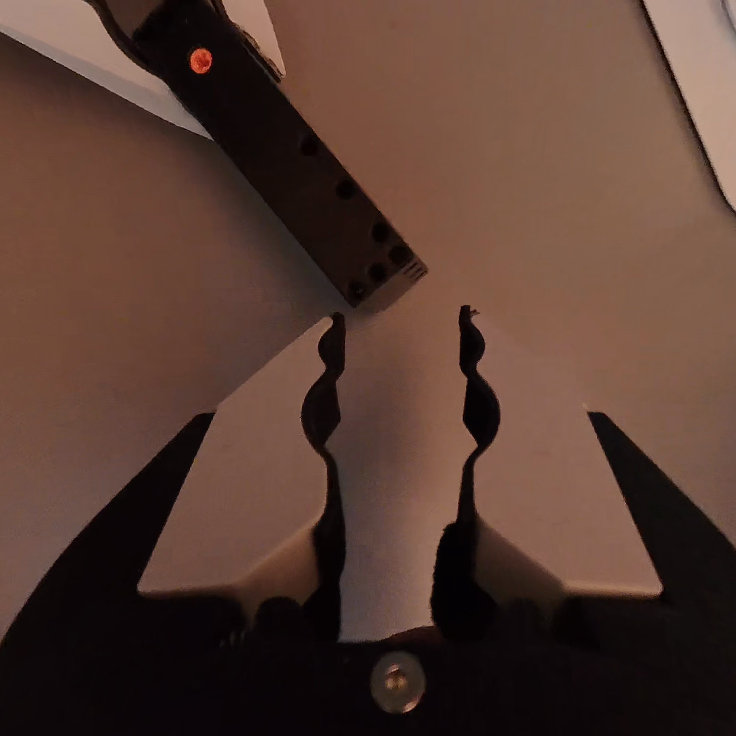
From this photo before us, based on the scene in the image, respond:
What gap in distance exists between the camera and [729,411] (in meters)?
0.201

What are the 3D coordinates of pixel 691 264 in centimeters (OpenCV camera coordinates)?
(15.7, -5.1, 20.9)

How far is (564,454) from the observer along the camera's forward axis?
81mm

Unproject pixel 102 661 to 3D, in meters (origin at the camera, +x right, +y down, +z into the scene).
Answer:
(-0.030, 0.034, 0.058)

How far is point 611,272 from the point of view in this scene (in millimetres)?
204

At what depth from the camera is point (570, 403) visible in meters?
0.093

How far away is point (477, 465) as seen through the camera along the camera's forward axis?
80mm

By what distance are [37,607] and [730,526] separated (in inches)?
9.69

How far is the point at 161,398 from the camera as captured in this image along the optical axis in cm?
18.0

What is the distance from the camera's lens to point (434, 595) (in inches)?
7.08

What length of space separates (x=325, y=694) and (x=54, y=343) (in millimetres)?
175

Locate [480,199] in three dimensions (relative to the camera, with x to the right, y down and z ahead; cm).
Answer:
(5.2, -7.6, 20.3)

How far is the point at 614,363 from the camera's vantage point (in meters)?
0.199

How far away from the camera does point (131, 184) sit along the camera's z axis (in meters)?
0.189

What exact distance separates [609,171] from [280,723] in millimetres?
243
